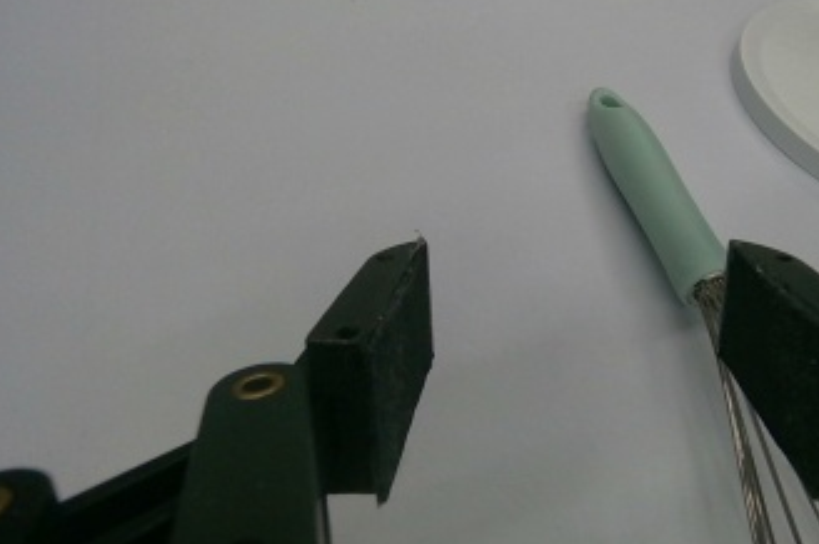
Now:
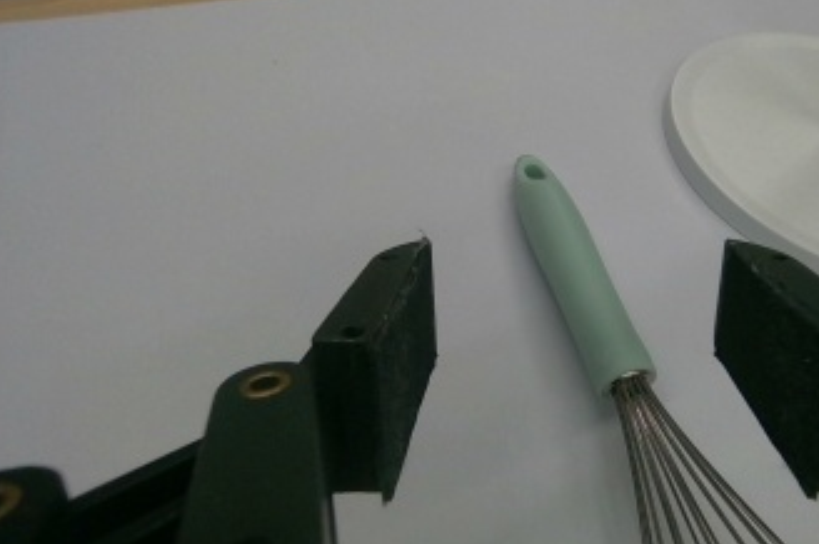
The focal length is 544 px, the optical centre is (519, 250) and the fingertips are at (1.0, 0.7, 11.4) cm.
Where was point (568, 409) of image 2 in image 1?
[648, 313]
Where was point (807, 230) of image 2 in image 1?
out of view
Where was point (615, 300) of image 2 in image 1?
[695, 211]
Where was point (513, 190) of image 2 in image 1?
[585, 121]
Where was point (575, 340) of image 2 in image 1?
[654, 248]
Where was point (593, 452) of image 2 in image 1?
[676, 359]
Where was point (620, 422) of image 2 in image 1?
[705, 328]
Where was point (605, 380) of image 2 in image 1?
[688, 282]
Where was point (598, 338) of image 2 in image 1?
[679, 243]
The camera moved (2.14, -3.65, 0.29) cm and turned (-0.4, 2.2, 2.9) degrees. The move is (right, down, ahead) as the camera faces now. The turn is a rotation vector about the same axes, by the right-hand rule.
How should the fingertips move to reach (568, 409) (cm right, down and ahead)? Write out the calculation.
Same point in image 1: (648, 313)
Lens distortion: small
Without the rotation = (648, 313) rotated by (0.4, -2.2, -2.9) degrees = (629, 303)
Disparity in y = 303 − 409 = -106 px
Pixels from centre = 303 − 250 = 53 px
Depth = (focal length × move down − pixels from centre × move ahead) ÷ disparity = (544 × (-3.65) − 53 × 0.29) ÷ (-106) = (-1985.6 − 15.37) ÷ (-106) = -2000.97 ÷ (-106) = 18.9 cm
Right of the camera = (x − centre x) × depth ÷ focal length = (568 − 519) × 18.9 ÷ 544 = 1.7 cm
Down from the camera = (y − centre y) × depth ÷ focal length = (409 − 250) × 18.9 ÷ 544 = 5.5 cm
Offset = (right, down, depth) − fingertips = (1.7, 5.5, 18.9) − (1.0, 0.7, 11.4) = (0.7, 4.8, 7.5) cm
Between the fingers? no
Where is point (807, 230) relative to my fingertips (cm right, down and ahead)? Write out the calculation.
Same point in image 1: out of view, so can't triangulate
Depth ≈ 25.0 cm
Right of the camera = (x − centre x) × depth ÷ focal length = (807 − 519) × 25.0 ÷ 544 = 13.2 cm
Down from the camera = (y − centre y) × depth ÷ focal length = (230 − 250) × 25.0 ÷ 544 = -0.9 cm
Offset = (right, down, depth) − fingertips = (13.2, -0.9, 25.0) − (1.0, 0.7, 11.4) = (12.2, -1.6, 13.6) cm
Between the fingers? no
